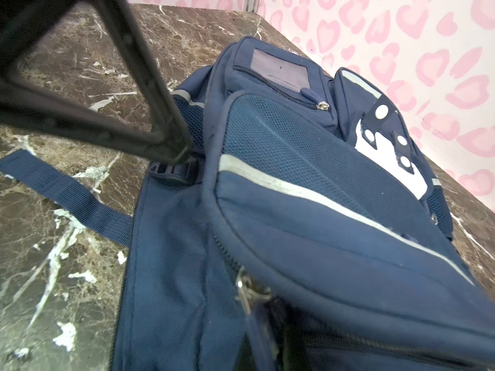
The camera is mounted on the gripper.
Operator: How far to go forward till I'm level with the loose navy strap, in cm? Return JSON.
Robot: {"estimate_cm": 11.5}
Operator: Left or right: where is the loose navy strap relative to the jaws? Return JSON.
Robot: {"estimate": "left"}
